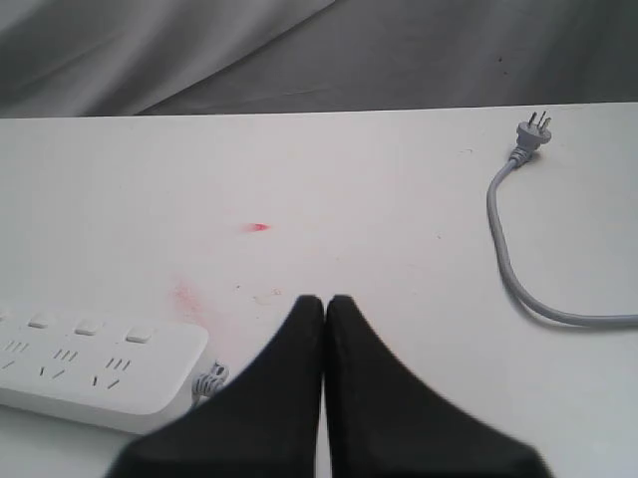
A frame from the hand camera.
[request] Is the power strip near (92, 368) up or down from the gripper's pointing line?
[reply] Down.
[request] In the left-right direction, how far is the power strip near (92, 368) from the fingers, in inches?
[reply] Left by 5.6 inches.
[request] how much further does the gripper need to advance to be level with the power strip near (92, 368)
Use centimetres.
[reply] Roughly 16.2 centimetres.
